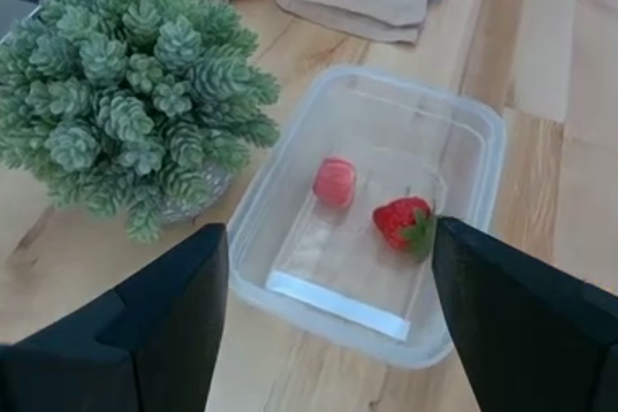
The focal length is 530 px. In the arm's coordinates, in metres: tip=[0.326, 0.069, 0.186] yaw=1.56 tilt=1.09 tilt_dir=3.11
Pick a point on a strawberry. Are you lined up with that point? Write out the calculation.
Strawberry: pixel (406, 222)
Where the gripper would land, going straight down: below the picture
Error right in the picture ≈ 0.068 m
Error up in the picture ≈ 0.114 m
Picture right, in the arm's axes = (cos(yaw), sin(yaw)) = (cos(1.56), sin(1.56)) = (0.011, 1.000)
Picture up, in the arm's axes = (-sin(yaw), cos(yaw)) = (-1.000, 0.011)
Move = error right * picture right + error up * picture up = 0.068 * (0.011, 1.000) + 0.114 * (-1.000, 0.011) = (-0.113, 0.069) m
Target = tip + move = (0.326, 0.069) + (-0.113, 0.069) = (0.213, 0.138) m
Length of the move = sqrt((-0.113)^2 + 0.069^2) = 0.132 m
Lined up (within 0.02 m)? 0.132 >= 0.02, so no
